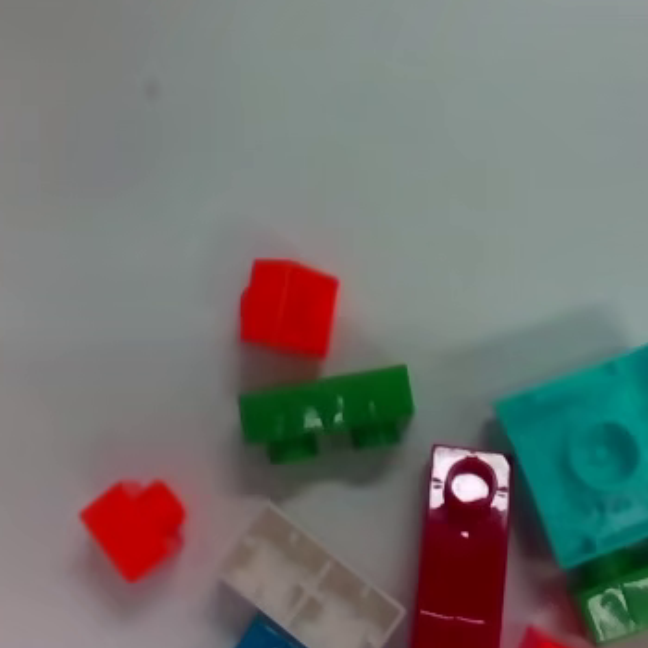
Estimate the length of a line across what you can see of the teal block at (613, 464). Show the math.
Real size: about 3.1 cm
Edge pixels: (576, 372), (643, 539)
Size in the image = sqrt((643 - 576)^2 + (539 - 372)^2) = 180 px
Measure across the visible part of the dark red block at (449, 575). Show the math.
Real size: about 1.5 cm
Edge pixels: (419, 573), (504, 581)
Size in the image = sqrt((504 - 419)^2 + (581 - 573)^2) = 85 px
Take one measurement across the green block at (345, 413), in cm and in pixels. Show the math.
Real size: about 3.1 cm
Edge pixels: (242, 431), (412, 402)
Size in the image = sqrt((412 - 242)^2 + (431 - 402)^2) = 172 px
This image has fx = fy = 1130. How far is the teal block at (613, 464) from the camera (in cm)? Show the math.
Distance from the camera = focal length * real size / size in the image = 1130 * 3.1 / 180 = 19.5 cm
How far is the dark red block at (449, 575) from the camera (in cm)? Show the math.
Distance from the camera = focal length * real size / size in the image = 1130 * 1.5 / 85 = 19.9 cm
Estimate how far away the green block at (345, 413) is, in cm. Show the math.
Distance from the camera = focal length * real size / size in the image = 1130 * 3.1 / 172 = 20.4 cm
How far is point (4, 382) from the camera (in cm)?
22.0
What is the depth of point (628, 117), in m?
0.23
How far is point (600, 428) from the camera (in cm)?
20.5
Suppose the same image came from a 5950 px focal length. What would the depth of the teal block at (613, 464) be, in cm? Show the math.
Distance from the camera = focal length * real size / size in the image = 5950 * 3.1 / 180 = 102.5 cm
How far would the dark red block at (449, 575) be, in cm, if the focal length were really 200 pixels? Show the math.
Distance from the camera = focal length * real size / size in the image = 200 * 1.5 / 85 = 3.5 cm
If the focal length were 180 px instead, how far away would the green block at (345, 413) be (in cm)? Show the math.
Distance from the camera = focal length * real size / size in the image = 180 * 3.1 / 172 = 3.2 cm
